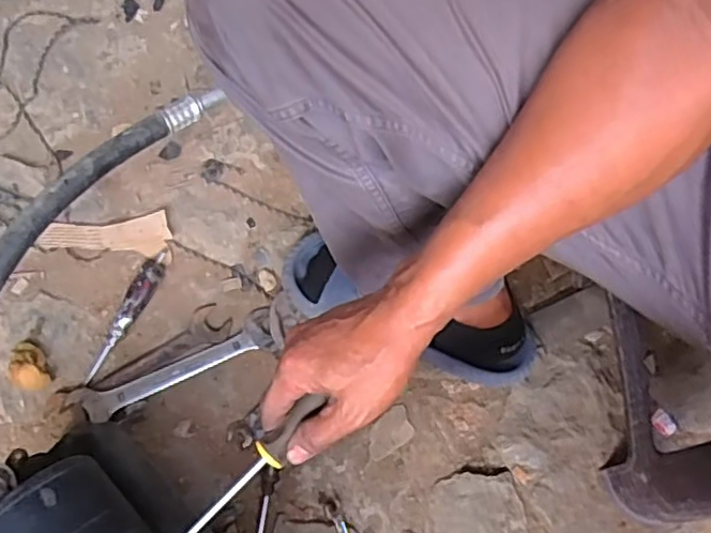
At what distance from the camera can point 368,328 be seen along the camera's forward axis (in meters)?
0.424

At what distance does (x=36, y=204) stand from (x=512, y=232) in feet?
1.193

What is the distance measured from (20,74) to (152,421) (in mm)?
477

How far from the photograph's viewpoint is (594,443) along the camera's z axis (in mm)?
766

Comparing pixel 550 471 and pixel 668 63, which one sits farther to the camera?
pixel 550 471

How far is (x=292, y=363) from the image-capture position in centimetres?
42.9

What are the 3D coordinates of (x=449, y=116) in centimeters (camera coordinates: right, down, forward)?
(5.9, -9.6, 43.2)

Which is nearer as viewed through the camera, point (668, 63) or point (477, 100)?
point (668, 63)

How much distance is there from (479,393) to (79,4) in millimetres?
732

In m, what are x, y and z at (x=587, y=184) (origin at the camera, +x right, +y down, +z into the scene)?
(0.130, -0.046, 0.385)

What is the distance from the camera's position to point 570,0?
1.349ft

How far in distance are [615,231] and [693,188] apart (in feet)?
0.168

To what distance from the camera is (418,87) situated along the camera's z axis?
423 mm

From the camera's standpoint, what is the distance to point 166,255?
812 millimetres

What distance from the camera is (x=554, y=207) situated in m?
0.392

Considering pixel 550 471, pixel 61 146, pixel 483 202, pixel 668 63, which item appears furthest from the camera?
pixel 61 146

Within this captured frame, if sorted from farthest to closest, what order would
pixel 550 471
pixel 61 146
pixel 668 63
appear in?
pixel 61 146 → pixel 550 471 → pixel 668 63

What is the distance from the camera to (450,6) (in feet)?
1.342

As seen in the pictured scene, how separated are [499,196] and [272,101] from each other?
0.519 ft

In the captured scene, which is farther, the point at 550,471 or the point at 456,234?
the point at 550,471

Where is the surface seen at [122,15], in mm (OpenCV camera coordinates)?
(-319, -344, 903)

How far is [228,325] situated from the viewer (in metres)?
0.792

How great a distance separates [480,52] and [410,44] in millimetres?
43
